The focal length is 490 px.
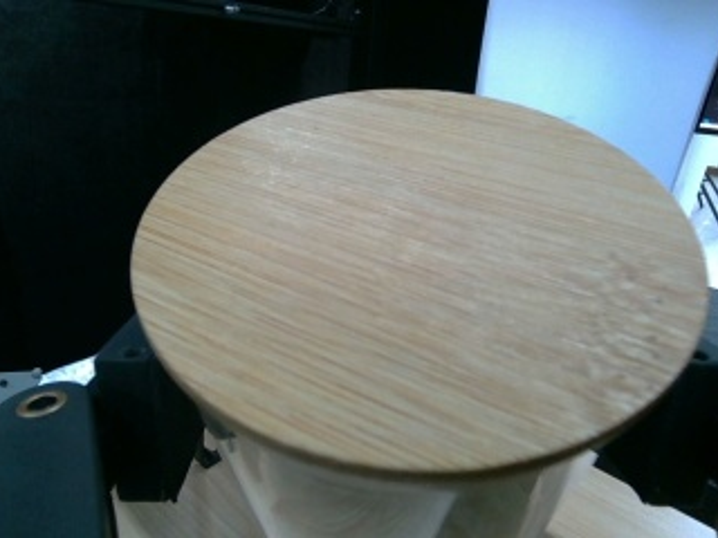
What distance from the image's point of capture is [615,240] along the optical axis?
78 millimetres

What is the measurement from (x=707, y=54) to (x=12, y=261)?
1.92 metres

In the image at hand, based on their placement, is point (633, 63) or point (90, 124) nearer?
point (90, 124)

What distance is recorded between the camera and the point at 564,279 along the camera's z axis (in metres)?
0.07

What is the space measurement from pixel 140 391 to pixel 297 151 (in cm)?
5.3

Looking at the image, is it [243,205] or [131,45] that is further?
[131,45]

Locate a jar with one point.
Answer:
(364, 494)

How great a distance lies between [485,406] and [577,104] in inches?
71.80

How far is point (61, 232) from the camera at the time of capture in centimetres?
111.3

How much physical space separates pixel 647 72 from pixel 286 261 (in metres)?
1.79

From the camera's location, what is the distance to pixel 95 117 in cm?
108.4

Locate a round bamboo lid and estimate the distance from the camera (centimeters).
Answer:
(420, 274), 7.3 centimeters

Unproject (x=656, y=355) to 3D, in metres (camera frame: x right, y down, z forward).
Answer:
(0.038, 0.011, 0.063)

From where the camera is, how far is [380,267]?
0.243 feet

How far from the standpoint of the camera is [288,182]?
89 millimetres

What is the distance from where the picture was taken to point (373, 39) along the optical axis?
1.49m

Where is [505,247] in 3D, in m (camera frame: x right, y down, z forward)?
(0.023, -0.003, 0.077)

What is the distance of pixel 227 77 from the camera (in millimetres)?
1290

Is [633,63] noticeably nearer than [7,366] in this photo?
No
